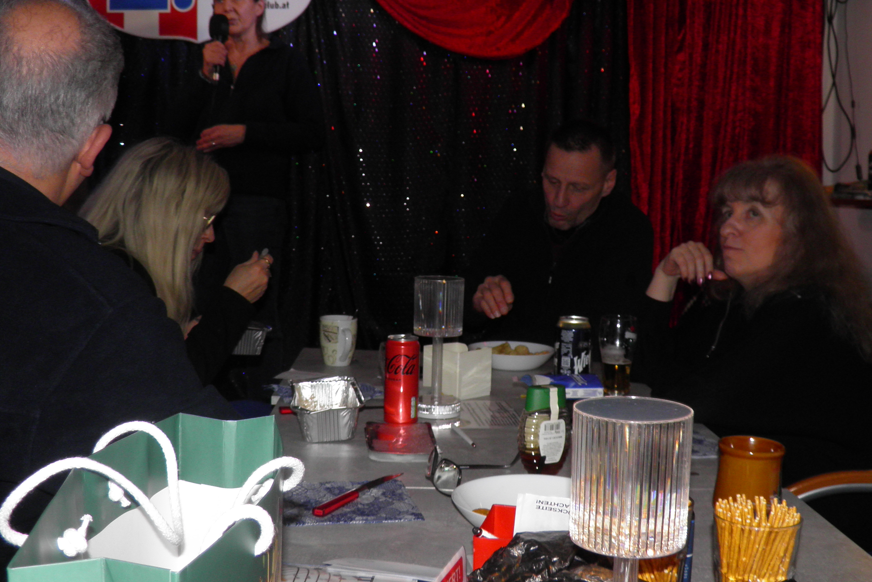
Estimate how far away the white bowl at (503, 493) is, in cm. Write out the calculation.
Edges: (462, 515), (570, 478)
Actual size ≈ 13.2 cm
Size in pixels = √((570 - 462)² + (515 - 478)²) = 114 px
Focal length ≈ 1000 px
Depth = focal length × actual size / size in pixels = 1000 × 13.2 / 114 = 115.8 cm
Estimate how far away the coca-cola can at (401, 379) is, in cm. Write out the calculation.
Edges: (401, 334), (401, 424)
Actual size ≈ 15.5 cm
Size in pixels = 424 - 334 = 90 px
Depth = focal length × actual size / size in pixels = 1000 × 15.5 / 90 = 172.2 cm
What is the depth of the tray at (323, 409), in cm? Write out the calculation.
Edges: (291, 405), (361, 404)
Actual size ≈ 11.7 cm
Size in pixels = √((361 - 291)² + (405 - 404)²) = 70 px
Depth = focal length × actual size / size in pixels = 1000 × 11.7 / 70 = 167.1 cm
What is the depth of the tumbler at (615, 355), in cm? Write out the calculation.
Edges: (617, 314), (617, 395)
Actual size ≈ 16.1 cm
Size in pixels = 395 - 314 = 81 px
Depth = focal length × actual size / size in pixels = 1000 × 16.1 / 81 = 198.8 cm
